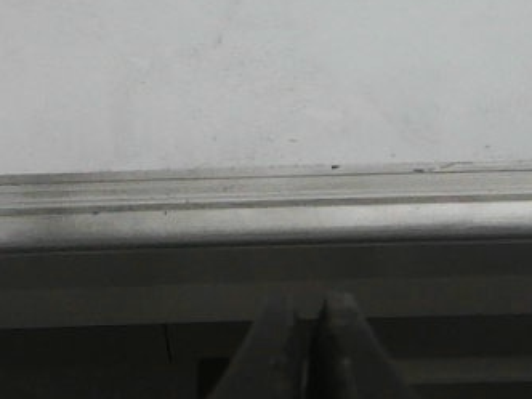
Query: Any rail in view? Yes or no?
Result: Yes.
